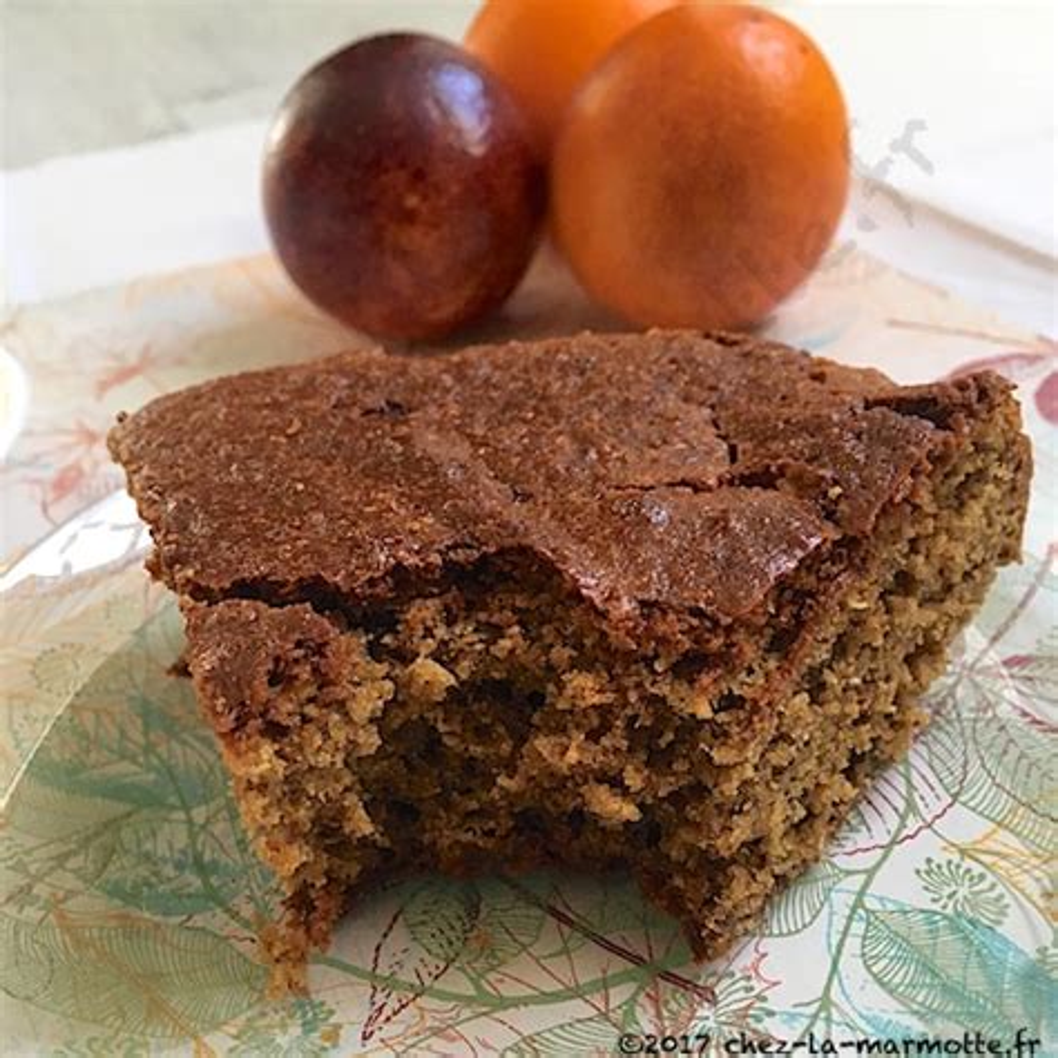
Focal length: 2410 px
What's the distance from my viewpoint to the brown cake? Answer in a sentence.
The image puts the brown cake at a depth of 0.297 metres.
